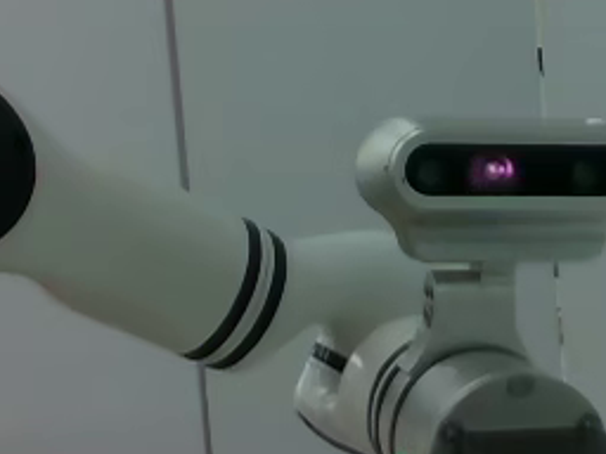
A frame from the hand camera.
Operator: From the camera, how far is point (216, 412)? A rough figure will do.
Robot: 5 feet
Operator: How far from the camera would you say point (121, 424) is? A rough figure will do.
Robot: 5 feet
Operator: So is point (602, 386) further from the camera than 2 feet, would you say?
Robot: yes
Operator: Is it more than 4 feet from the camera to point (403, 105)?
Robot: yes
